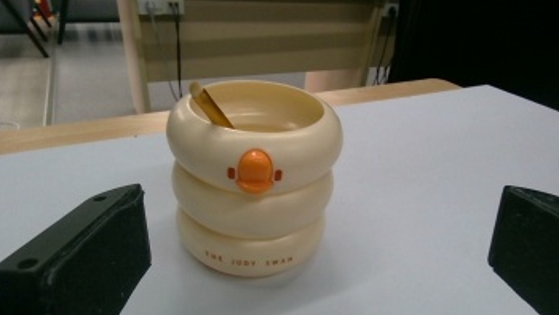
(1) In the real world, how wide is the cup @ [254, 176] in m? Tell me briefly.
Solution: Around 0.096 m across.
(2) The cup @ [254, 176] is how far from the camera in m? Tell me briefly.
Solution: Around 0.167 m.
